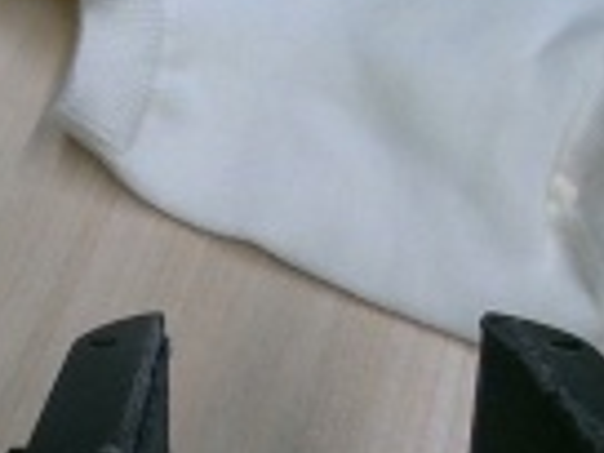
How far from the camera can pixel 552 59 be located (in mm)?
194

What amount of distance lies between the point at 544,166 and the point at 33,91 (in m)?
0.094

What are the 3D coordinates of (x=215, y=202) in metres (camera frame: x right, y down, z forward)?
(-0.015, -0.004, 0.168)

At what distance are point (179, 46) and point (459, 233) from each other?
0.061m

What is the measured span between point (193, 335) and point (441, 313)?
1.69 inches

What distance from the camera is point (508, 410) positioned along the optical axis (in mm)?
94

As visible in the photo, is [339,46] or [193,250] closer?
[193,250]

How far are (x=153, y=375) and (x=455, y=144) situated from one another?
10.2cm

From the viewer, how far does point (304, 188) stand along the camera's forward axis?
0.565ft

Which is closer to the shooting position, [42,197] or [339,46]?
[42,197]

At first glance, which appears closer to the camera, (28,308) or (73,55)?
(28,308)

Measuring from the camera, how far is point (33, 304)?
6.11 inches

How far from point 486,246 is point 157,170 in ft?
0.195

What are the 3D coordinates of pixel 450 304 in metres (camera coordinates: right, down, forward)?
(0.025, 0.014, 0.168)

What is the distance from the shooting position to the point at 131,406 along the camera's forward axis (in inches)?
3.27

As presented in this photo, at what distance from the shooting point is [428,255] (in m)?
0.171

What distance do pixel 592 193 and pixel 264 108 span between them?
0.062 metres

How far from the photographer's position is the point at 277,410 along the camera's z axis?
6.11 inches

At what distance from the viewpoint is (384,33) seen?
0.623 feet

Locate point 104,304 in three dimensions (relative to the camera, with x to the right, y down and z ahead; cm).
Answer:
(-3.3, 1.3, 15.7)

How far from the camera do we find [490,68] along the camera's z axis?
19.0cm
